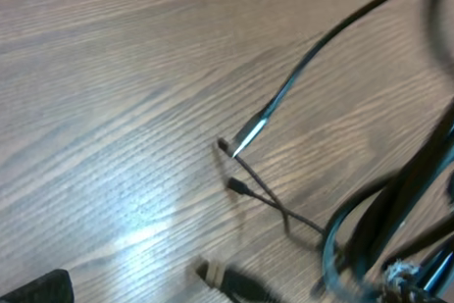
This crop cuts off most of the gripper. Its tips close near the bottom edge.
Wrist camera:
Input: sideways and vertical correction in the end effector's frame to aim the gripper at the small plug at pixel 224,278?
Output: 0.8 centimeters to the left, 15.8 centimeters down
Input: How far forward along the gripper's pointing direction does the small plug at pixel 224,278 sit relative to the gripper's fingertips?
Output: 16.9 centimeters
